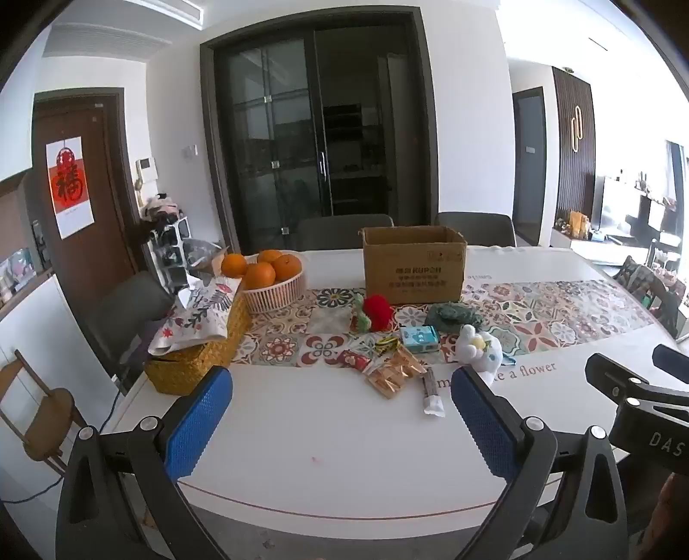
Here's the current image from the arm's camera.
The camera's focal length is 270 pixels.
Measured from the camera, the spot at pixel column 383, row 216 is 38.1 inches away.
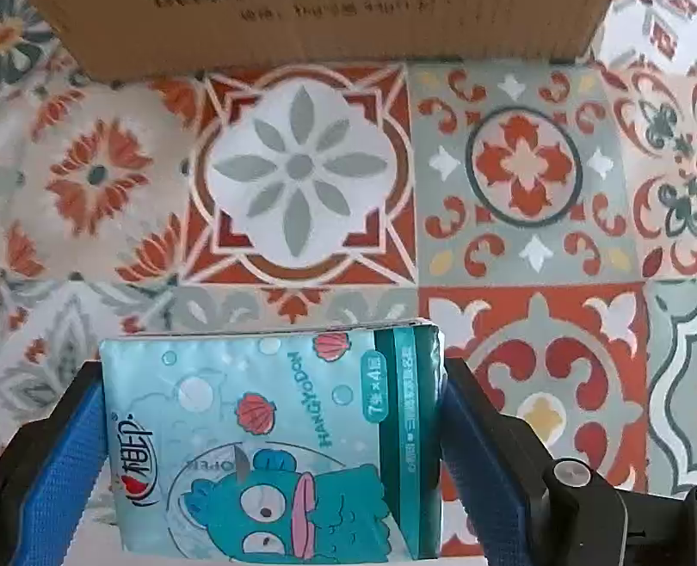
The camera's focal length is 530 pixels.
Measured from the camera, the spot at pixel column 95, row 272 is 8.1 inches away.
